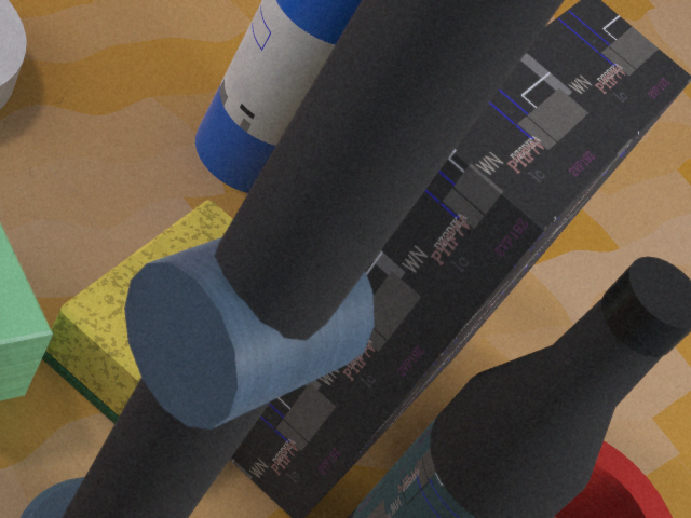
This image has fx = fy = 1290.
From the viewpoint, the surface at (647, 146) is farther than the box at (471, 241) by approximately 17.8 inches.
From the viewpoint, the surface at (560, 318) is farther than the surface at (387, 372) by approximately 9.6 inches.
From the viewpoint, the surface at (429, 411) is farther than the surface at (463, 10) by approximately 15.2 inches.
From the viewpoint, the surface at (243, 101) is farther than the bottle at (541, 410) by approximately 8.4 inches.
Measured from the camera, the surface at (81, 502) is 18.5 inches away.
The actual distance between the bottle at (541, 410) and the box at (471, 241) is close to 2.6 inches.
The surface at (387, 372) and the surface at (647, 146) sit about 18.2 inches from each other.
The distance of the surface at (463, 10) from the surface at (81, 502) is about 10.4 inches.
